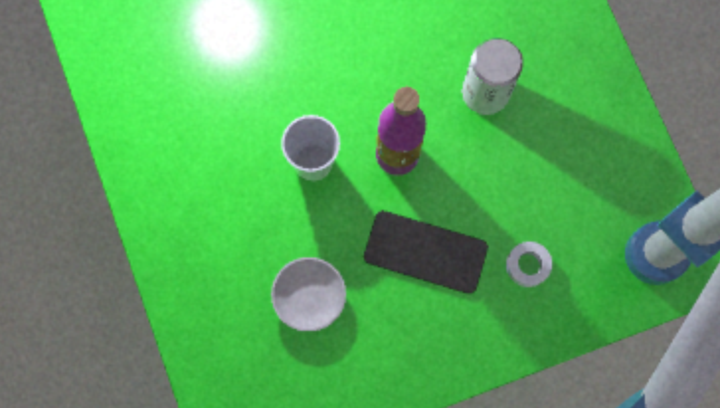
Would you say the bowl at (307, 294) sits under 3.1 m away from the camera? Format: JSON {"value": true}
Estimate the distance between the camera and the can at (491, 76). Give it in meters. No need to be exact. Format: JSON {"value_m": 1.3}
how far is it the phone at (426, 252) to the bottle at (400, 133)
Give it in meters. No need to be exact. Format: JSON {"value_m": 0.2}
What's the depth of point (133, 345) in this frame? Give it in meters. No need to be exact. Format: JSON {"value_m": 2.3}
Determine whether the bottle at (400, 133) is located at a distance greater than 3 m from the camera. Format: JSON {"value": false}
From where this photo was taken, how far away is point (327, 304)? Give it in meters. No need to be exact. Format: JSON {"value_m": 1.4}
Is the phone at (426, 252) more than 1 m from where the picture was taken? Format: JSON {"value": true}
